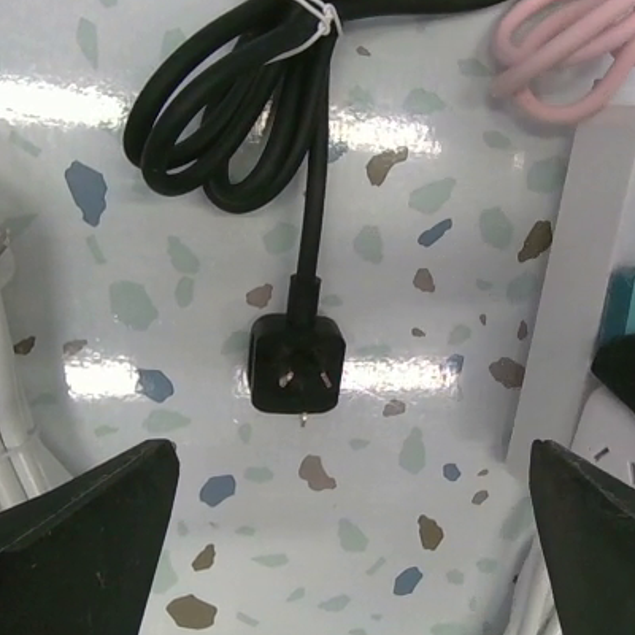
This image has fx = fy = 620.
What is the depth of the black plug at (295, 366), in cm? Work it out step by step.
Physical span ≈ 5.0 cm
Opposite edges: (291, 413), (303, 280)
Apparent span = √((303 − 291)² + (413 − 280)²) = 134 px
Depth = focal length × physical span / apparent span = 620 × 5.0 / 134 = 23.1 cm
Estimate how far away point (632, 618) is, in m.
0.090
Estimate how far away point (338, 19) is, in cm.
20.1
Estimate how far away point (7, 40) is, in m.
0.198
